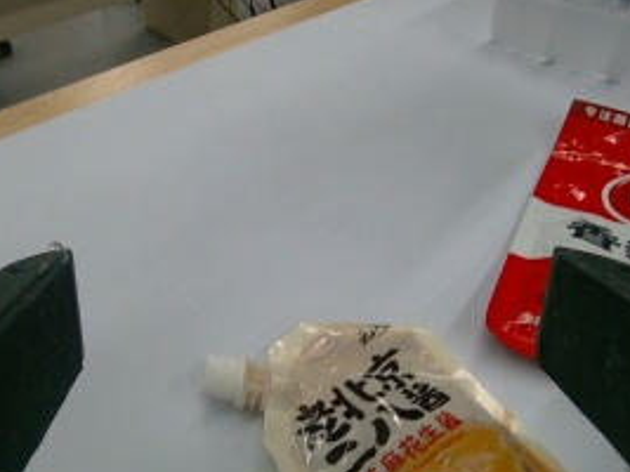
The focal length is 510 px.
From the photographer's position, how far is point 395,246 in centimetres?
28.8

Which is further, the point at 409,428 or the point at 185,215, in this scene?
the point at 185,215

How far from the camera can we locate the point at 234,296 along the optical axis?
259 mm

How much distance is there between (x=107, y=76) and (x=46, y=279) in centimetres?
45.6

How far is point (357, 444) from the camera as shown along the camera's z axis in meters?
0.198

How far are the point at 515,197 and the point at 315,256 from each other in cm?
13.0

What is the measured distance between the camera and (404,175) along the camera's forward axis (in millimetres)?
335

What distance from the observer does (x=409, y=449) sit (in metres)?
0.191

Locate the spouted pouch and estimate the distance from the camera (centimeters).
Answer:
(414, 442), 19.3 centimeters

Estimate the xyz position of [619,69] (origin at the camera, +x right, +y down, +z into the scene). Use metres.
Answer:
(0.229, -0.126, 0.419)

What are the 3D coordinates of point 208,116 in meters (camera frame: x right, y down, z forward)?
(-0.081, -0.091, 0.384)

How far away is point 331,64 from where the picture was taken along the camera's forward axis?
45.0 cm

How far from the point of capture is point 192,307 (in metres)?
0.251

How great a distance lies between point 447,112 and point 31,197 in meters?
0.298

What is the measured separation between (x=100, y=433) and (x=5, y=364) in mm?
158

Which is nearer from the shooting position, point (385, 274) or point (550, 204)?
point (385, 274)

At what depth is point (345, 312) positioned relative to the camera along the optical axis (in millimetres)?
253
